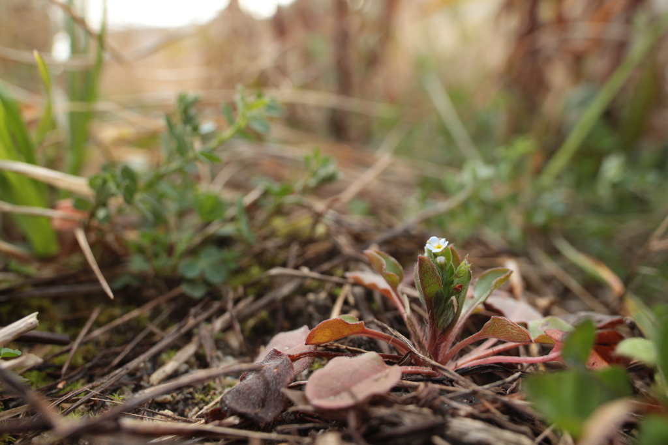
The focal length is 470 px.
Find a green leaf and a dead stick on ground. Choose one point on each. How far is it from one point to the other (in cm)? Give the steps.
Green leaf: pixel (576, 394), depth: about 7.4 cm
Dead stick on ground: pixel (149, 395), depth: about 9.1 cm
Offset in the image plane: about 7.5 cm
Depth offset = 9.1 - 7.4 = 1.7 cm
Distance = sqrt(offset in the image plane^2 + depth offset^2) = sqrt(7.5^2 + 1.7^2) = 7.7 cm
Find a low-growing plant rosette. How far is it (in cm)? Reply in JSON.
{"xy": [413, 351], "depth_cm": 10.6}
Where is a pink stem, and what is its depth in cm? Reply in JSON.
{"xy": [518, 359], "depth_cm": 10.7}
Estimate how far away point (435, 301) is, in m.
0.107
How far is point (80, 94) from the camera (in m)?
0.203
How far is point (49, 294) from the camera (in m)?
0.146
